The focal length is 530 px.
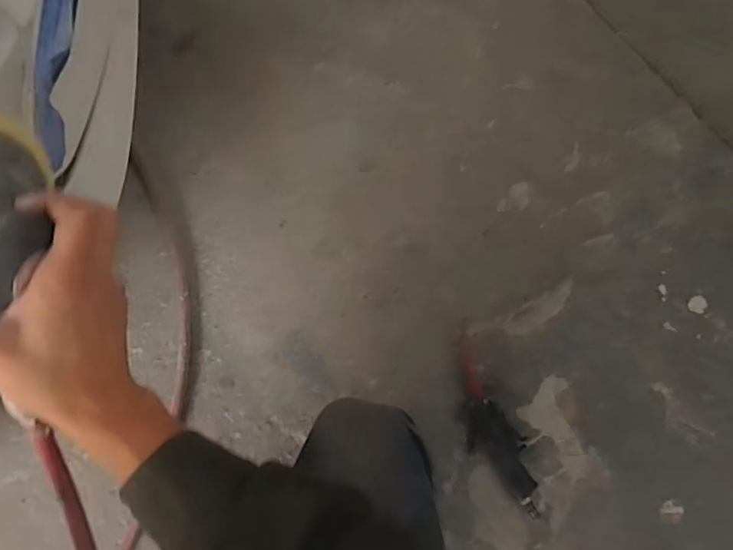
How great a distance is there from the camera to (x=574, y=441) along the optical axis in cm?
73.9

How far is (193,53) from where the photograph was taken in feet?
2.69

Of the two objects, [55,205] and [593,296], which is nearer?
[55,205]

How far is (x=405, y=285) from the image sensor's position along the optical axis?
2.490 ft

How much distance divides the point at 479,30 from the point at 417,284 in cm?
41.3

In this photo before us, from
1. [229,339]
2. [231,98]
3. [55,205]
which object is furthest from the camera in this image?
[231,98]

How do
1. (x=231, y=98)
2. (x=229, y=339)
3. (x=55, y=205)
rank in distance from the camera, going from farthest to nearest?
(x=231, y=98)
(x=229, y=339)
(x=55, y=205)

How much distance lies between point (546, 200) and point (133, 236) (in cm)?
60.0

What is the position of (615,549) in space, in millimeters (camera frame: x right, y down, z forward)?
(325, 357, 696)

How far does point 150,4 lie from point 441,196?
53.3 cm

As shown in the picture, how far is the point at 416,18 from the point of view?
835 millimetres

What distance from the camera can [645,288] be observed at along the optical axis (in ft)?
2.55

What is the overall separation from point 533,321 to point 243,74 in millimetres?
568

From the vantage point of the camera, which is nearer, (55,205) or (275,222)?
(55,205)

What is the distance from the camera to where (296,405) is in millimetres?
734

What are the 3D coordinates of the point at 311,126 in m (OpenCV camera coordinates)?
(-0.083, -0.223, 0.802)

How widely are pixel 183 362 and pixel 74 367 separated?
43.1 centimetres

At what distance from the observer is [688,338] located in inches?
30.29

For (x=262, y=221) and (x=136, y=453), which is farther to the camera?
(x=262, y=221)

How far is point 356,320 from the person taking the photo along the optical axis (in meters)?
0.75

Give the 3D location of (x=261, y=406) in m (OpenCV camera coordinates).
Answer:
(-0.143, 0.179, 0.728)

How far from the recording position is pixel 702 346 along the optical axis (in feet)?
2.52

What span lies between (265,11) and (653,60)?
0.61 m
